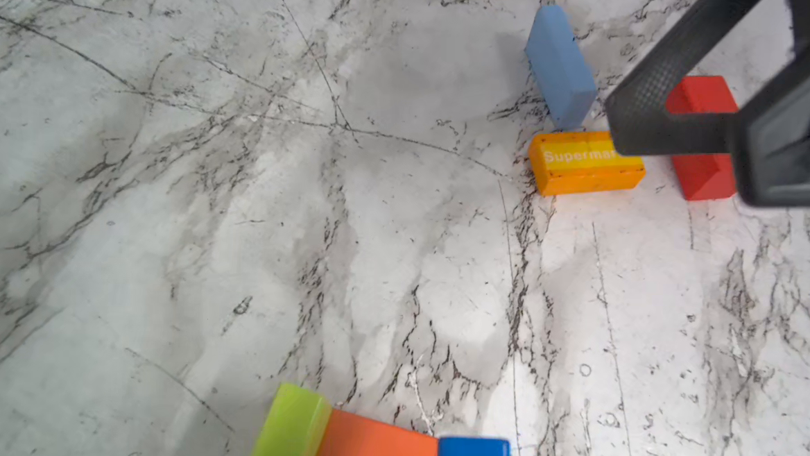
How wide does the hand have to open to take the pale blue block located at (563, 75)? [inches] Answer: About 1.2 in
Range to the pale blue block located at (563, 75)? [inches] Answer: About 9.9 in
Longest visible extent of the pale blue block located at (563, 75)? [inches] Answer: About 2.5 in
